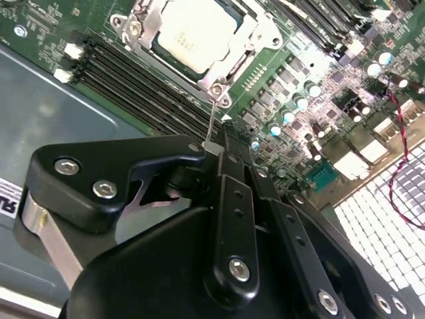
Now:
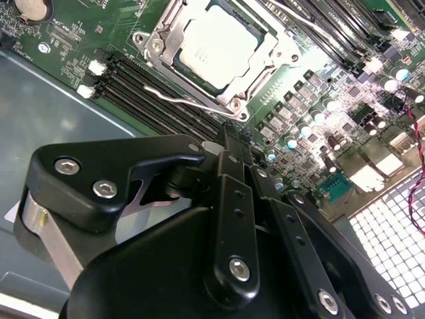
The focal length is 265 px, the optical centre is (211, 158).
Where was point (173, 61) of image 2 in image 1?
[152, 45]
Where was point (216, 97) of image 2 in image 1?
[196, 82]
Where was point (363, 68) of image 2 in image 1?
[345, 52]
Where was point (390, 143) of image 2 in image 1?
[375, 129]
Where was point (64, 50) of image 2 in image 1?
[41, 34]
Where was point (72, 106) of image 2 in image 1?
[51, 92]
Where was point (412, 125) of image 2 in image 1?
[396, 111]
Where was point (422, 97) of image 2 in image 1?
[405, 81]
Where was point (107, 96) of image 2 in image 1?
[86, 82]
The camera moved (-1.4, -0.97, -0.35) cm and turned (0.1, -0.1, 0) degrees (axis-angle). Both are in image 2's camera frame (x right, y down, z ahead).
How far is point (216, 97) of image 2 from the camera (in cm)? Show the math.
Same point in image 1: (196, 82)
Lens distortion: small
Corrected for the turn = (196, 82) rotated by (-0.1, 0.1, 0) degrees = (196, 83)
Shift in x = 196 - 216 = -20 px
Pixels from centre = 196 - 211 = -15 px
Depth = (focal length × move right - pixels from centre × move ahead) / shift = (265 × (-1.4) - (-15) × (-0.35)) / (-20) = (-371 - 5.25) / (-20) = -376.25 / (-20) = 18.8 cm
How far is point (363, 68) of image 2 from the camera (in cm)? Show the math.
Same point in image 1: (345, 52)
Lens distortion: small
Corrected for the turn = (345, 52) rotated by (-0.1, 0.1, 0) degrees = (345, 52)
Shift in x = 345 - 363 = -18 px
Pixels from centre = 345 - 211 = 134 px
Depth = (focal length × move right - pixels from centre × move ahead) / shift = (265 × (-1.4) - 134 × (-0.35)) / (-18) = (-371 - (-46.9)) / (-18) = -324.1 / (-18) = 18.0 cm
